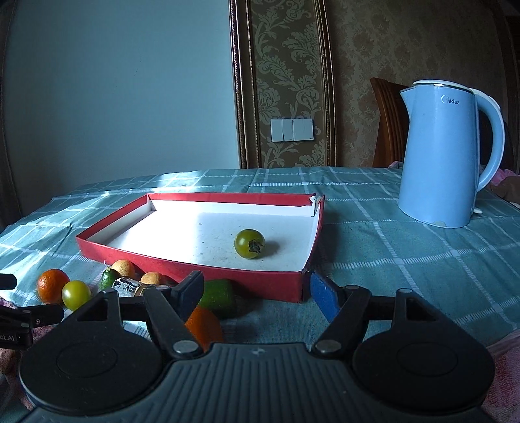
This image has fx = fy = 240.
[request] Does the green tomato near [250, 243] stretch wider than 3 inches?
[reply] Nope
